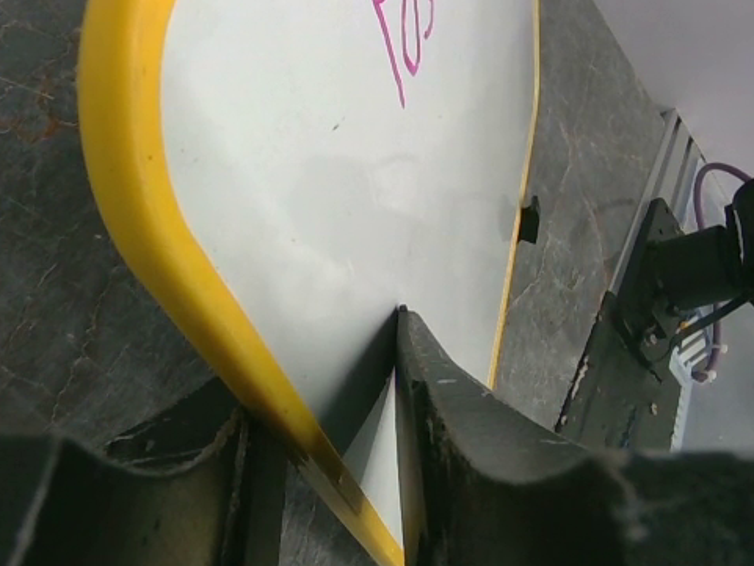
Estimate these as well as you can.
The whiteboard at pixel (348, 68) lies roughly 66 mm from the fingertips.
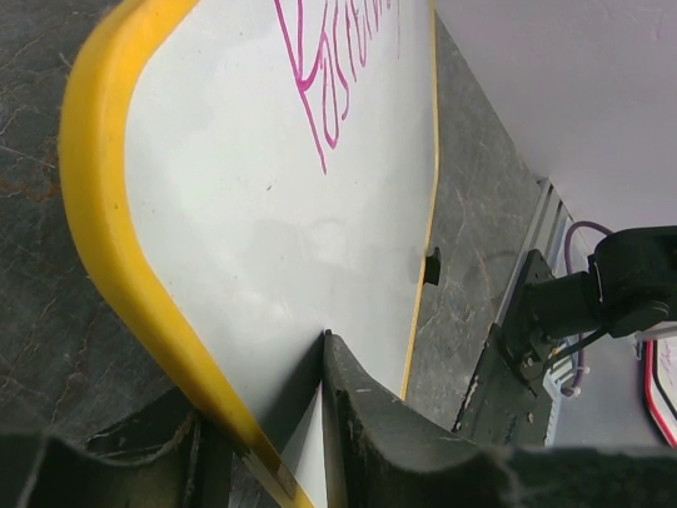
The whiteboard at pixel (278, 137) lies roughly 68 mm from the fingertips.
